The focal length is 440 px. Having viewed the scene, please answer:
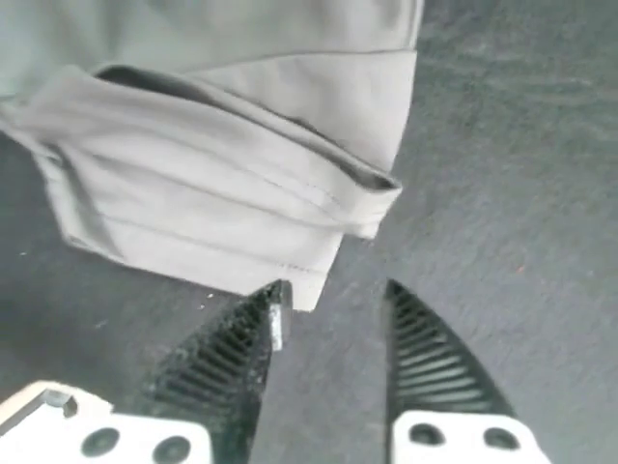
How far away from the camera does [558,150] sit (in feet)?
0.584

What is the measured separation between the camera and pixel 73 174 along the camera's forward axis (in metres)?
0.184

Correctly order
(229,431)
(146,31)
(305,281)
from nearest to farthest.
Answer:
(229,431)
(146,31)
(305,281)

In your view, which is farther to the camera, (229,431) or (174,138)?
(174,138)

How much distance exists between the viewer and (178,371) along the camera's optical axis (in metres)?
0.092

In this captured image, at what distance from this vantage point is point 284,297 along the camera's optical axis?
0.128m

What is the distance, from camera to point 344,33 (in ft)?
0.530

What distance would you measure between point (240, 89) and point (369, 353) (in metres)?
0.138

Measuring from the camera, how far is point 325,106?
0.172 metres

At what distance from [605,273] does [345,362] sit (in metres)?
0.127

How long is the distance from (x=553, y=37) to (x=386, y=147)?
71mm

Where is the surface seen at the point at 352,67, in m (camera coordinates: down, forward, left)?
(-0.060, 0.166, -0.019)

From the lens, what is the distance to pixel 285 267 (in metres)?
0.200

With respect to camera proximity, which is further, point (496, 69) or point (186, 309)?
point (186, 309)

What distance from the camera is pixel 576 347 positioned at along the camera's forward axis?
215 mm

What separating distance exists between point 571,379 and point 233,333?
198mm

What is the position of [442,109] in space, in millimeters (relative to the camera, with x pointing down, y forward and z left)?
(-45, 172, -54)

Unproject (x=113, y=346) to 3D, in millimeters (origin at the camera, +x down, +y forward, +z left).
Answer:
(59, 217, 94)

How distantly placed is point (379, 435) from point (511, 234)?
12.9 centimetres

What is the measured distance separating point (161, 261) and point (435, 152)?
5.05 inches

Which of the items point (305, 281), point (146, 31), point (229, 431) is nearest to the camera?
point (229, 431)

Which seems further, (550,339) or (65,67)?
(550,339)

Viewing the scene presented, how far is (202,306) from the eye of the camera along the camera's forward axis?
208mm
